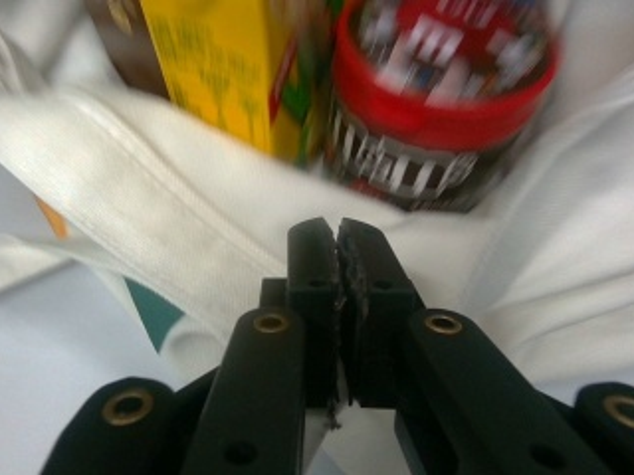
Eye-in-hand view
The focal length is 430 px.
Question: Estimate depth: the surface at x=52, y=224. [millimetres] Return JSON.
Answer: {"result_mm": 167}

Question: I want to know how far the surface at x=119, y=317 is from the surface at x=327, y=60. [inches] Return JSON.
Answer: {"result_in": 4.7}

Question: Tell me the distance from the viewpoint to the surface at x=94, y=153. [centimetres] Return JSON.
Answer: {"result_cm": 12.1}

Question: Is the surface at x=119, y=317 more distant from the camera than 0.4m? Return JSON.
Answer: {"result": false}

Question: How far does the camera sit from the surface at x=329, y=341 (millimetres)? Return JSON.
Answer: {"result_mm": 78}

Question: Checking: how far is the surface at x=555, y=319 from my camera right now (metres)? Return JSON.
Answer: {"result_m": 0.134}

